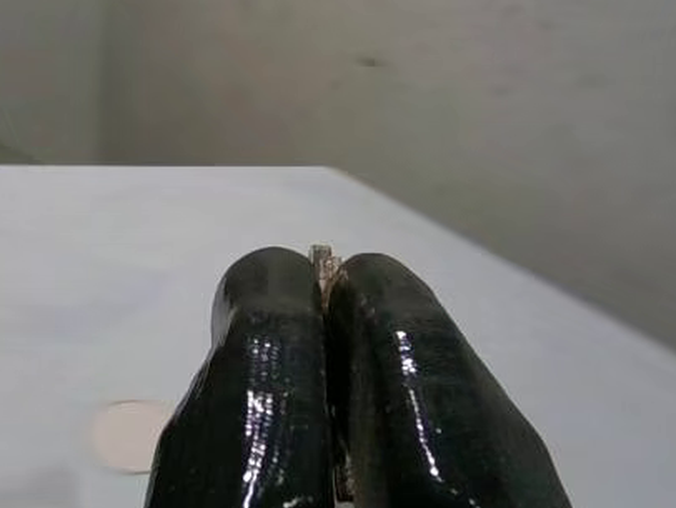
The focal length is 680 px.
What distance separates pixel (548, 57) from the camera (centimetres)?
78.8 centimetres
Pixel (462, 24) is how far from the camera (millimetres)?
815 millimetres
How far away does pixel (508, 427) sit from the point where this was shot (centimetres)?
6.7 centimetres
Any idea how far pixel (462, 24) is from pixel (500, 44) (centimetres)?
5.3 centimetres
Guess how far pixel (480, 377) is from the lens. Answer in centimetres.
7.1 centimetres
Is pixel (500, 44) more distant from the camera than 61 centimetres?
yes
